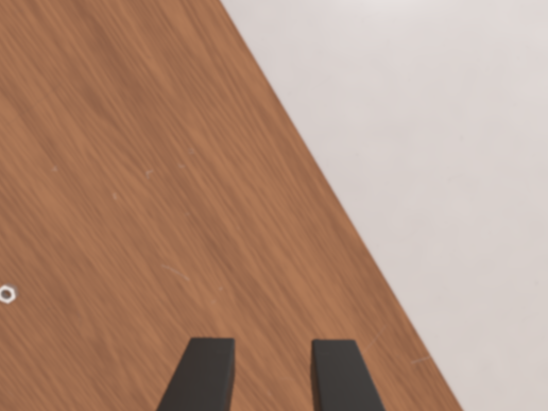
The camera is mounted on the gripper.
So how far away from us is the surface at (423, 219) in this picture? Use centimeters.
127.2
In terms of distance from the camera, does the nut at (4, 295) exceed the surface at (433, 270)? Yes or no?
no
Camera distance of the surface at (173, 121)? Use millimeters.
320
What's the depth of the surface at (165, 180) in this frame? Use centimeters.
32.7
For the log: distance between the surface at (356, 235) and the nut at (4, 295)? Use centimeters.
21.5
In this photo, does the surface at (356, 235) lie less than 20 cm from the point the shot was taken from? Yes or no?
no
